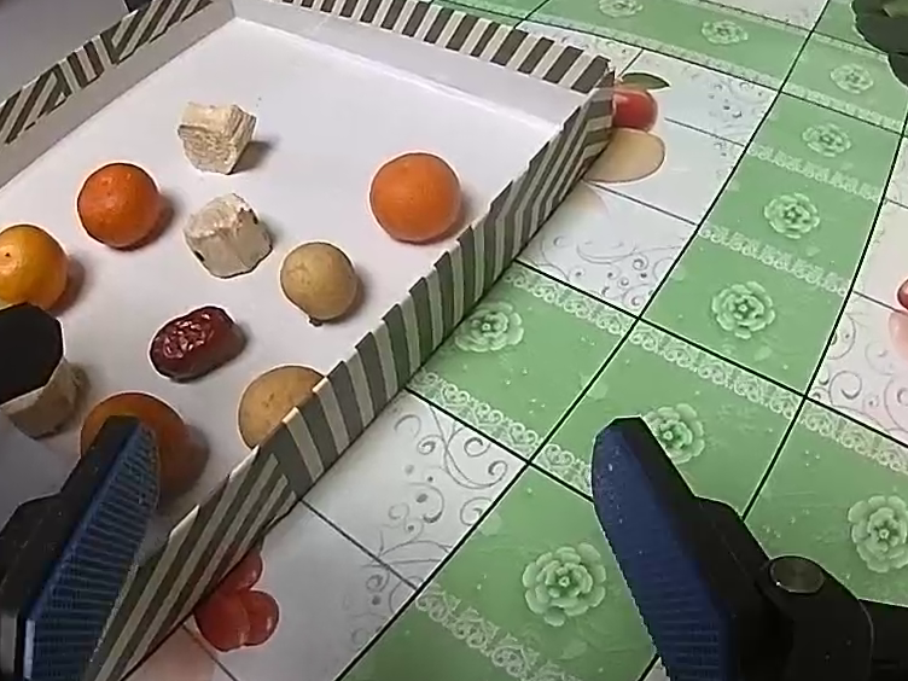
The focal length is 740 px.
Would the pale tan round fruit at (x=314, y=275) be right of centre in a horizontally flipped copy of this image?
A. yes
B. no

A

When the pale tan round fruit at (x=314, y=275) is dragged toward the photo's centre, which side of it leads, right or left?
A. right
B. left

A

